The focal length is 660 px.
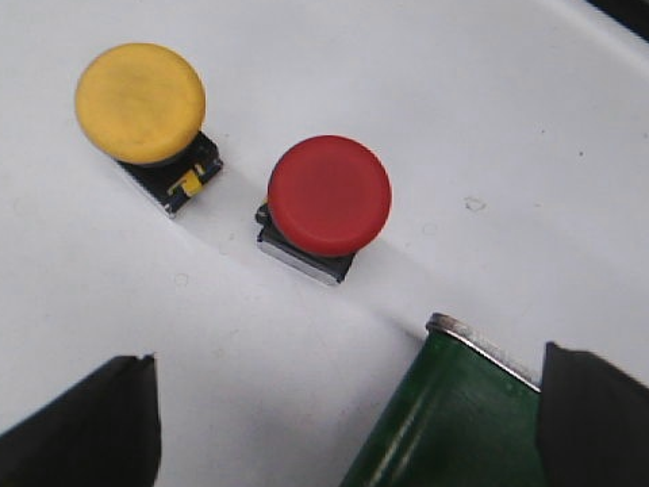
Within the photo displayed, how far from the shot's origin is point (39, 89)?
0.28m

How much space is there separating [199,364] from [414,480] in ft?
0.34

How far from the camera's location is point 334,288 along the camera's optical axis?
0.896ft

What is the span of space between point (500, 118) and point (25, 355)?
0.720ft

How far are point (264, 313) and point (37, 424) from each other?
0.599ft

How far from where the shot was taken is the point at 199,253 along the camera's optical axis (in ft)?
0.89

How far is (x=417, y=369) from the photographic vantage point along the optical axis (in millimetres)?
207

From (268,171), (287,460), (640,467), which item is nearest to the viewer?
(640,467)

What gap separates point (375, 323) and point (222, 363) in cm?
6.3

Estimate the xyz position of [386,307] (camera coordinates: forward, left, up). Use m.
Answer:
(0.273, -0.025, -0.027)

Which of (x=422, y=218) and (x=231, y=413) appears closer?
(x=231, y=413)

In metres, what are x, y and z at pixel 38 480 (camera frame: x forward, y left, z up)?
(0.077, 0.032, -0.027)

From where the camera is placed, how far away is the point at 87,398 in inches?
3.66

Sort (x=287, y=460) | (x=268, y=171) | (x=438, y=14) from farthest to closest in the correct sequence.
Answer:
(x=438, y=14) → (x=268, y=171) → (x=287, y=460)

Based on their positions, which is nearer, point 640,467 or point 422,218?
point 640,467

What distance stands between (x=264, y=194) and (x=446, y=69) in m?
0.10

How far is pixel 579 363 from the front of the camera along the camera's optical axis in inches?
4.25

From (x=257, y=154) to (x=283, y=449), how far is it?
4.73 inches

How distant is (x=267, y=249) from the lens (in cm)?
26.4

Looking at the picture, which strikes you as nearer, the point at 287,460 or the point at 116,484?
the point at 116,484

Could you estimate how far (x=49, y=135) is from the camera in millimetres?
274

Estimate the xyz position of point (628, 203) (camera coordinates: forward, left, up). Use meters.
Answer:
(0.294, -0.136, 0.018)

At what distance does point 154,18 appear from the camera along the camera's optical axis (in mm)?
289
